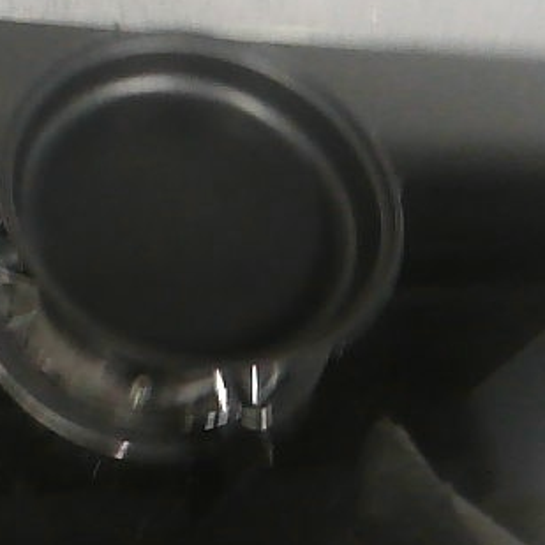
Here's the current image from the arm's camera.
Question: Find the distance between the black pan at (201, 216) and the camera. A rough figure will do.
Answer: approximately 36 cm

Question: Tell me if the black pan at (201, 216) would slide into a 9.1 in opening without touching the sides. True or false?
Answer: true

